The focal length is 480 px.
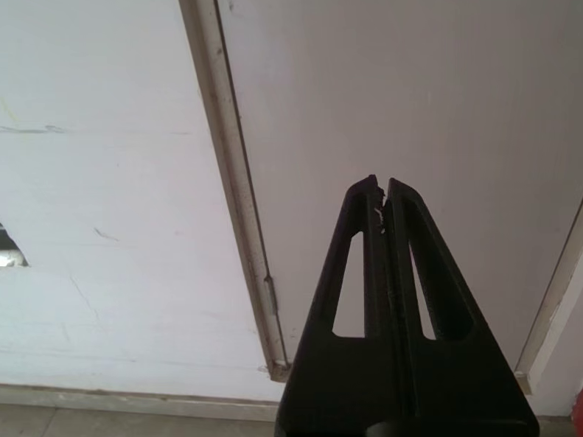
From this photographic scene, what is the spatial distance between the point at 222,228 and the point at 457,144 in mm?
382

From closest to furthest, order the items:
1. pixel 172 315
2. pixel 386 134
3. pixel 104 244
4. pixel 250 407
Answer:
pixel 386 134 → pixel 104 244 → pixel 172 315 → pixel 250 407

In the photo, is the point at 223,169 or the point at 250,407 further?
the point at 250,407

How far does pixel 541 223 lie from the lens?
2.331ft

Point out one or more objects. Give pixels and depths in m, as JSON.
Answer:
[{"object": "white panel", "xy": [442, 91], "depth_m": 0.594}]

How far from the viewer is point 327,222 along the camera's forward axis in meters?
0.771

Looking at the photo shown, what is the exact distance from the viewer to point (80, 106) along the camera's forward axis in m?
0.668

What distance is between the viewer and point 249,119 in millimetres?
671

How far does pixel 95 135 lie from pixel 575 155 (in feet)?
2.180

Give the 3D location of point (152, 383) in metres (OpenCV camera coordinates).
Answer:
(-0.322, 0.388, 1.170)

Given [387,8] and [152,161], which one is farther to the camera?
[152,161]

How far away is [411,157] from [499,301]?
0.360m

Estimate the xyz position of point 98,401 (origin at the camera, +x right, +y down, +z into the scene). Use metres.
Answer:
(-0.474, 0.453, 1.244)

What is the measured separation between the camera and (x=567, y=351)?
85.9 centimetres

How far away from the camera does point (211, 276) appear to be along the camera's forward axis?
87.0 cm

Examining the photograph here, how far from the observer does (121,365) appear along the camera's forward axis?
3.705 feet

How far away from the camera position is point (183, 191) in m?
0.742

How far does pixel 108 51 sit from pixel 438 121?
1.385 feet
